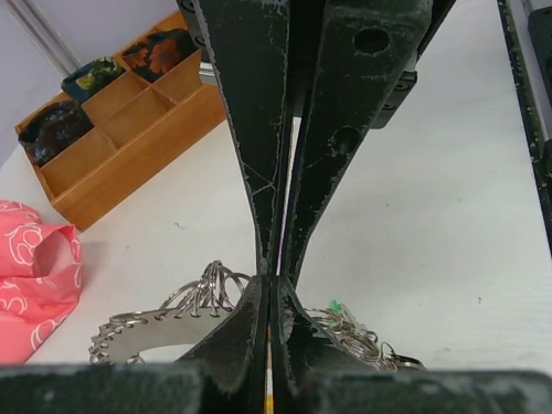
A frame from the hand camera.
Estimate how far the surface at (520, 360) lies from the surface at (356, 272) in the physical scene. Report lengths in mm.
They're about 118 mm apart.
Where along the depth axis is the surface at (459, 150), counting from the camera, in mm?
I'd estimate 355 mm.
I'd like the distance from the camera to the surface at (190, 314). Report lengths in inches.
I'd say 7.6 in.
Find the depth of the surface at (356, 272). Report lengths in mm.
Somewhere near 314 mm.
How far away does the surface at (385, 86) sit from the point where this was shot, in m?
The depth is 0.104 m.
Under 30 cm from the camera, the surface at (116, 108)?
No
